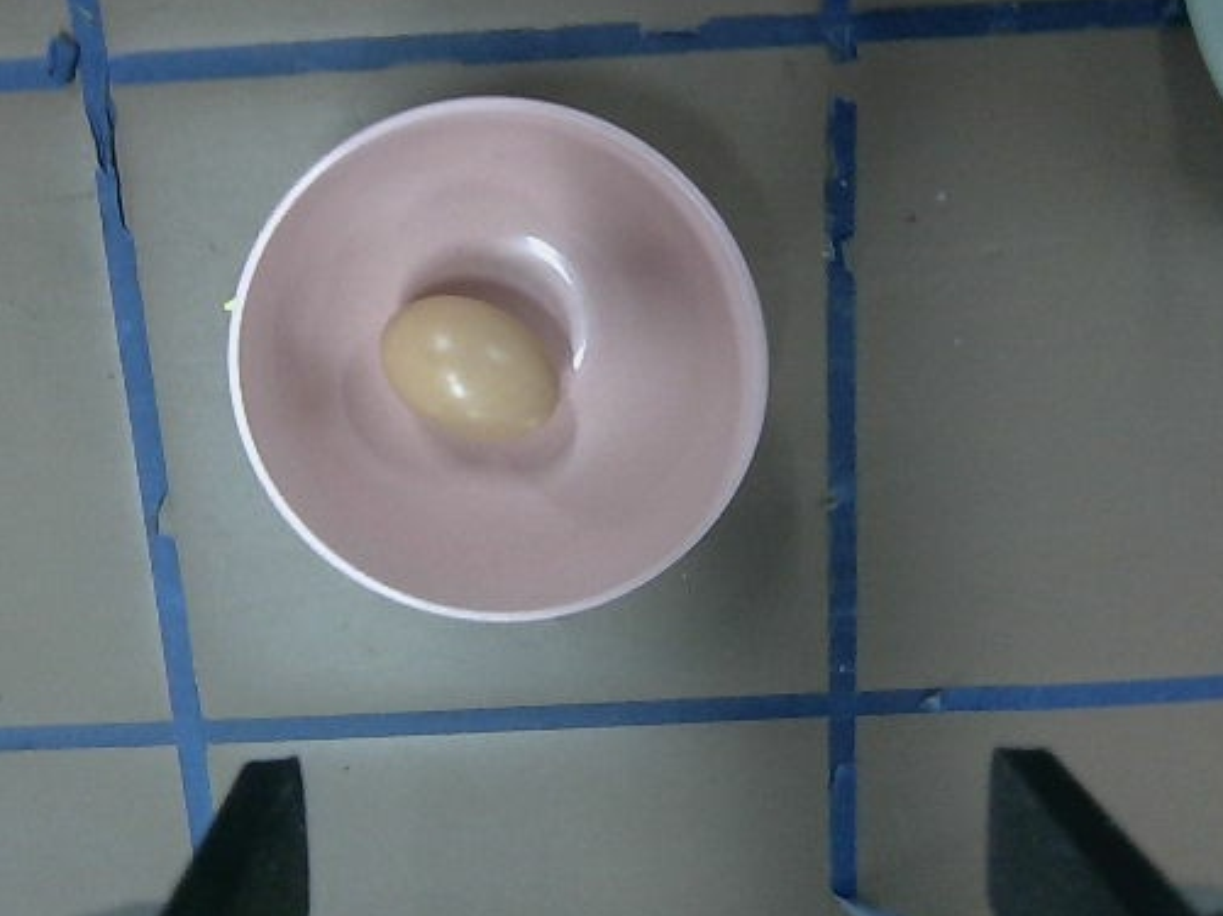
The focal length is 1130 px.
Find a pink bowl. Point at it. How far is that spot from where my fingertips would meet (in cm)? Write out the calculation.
Where the fingertips would meet: at (638, 789), depth ≈ 16.0 cm
Pink bowl: at (521, 206), depth ≈ 35.8 cm
Forward = object depth - fingertip depth = 35.8 - 16.0 = 19.8 cm
Right of the fingertips ≈ -2.2 cm
Down from the fingertips ≈ -11.3 cm
Total distance = √(forward² + right² + down²) = √(19.8² + (-2.2)² + (-11.3)²) = 22.9 cm
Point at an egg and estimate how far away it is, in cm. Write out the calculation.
Pixel: (465, 365)
Edge pixels: (386, 326), (552, 409)
Span in pixels = √((552 - 386)² + (409 - 326)²) = 186 px
Physical span ≈ 5.7 cm
Depth = focal length × physical span / span in pixels = 1130 × 5.7 / 186 = 34.6 cm
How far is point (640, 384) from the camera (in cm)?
36.7
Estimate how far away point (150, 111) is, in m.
0.36
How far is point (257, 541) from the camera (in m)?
0.40
